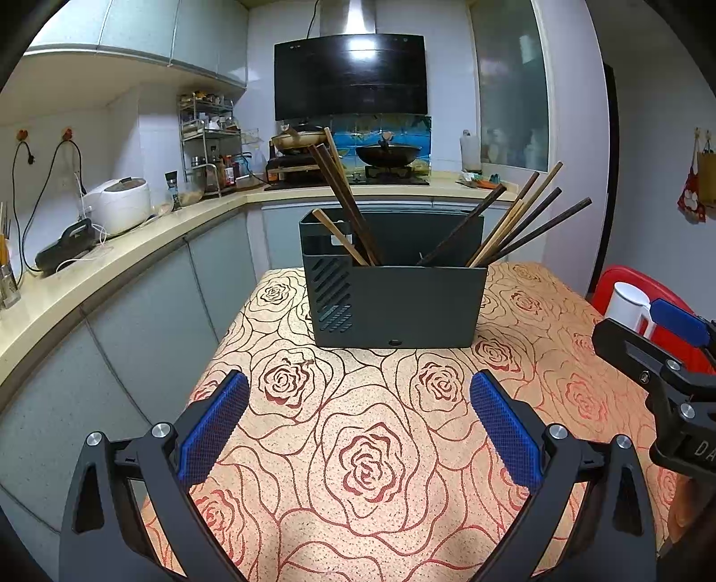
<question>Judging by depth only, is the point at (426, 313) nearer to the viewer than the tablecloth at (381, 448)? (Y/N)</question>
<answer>N.</answer>
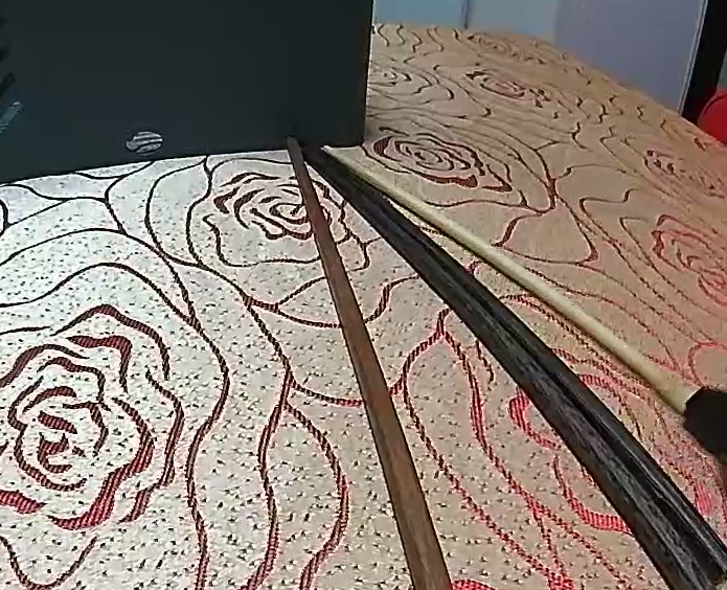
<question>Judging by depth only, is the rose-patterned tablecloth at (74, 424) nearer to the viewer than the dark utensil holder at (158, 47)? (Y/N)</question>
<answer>Y.</answer>
